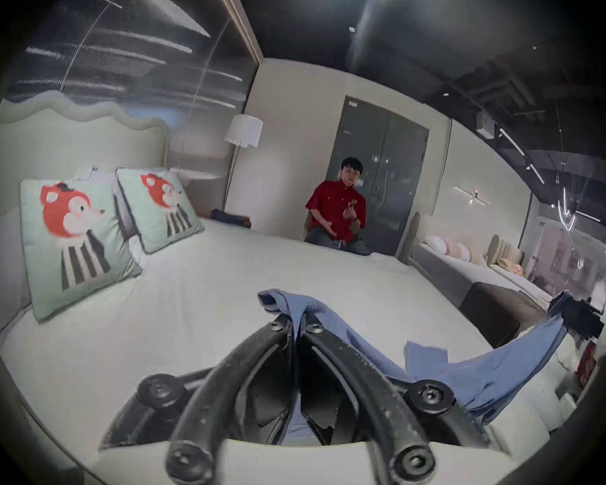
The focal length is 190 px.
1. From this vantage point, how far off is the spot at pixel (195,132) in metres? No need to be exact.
1.4
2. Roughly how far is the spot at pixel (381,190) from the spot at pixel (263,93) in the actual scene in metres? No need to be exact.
2.3
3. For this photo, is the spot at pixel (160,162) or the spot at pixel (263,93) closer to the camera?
spot at pixel (160,162)
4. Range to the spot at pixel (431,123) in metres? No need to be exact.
2.2
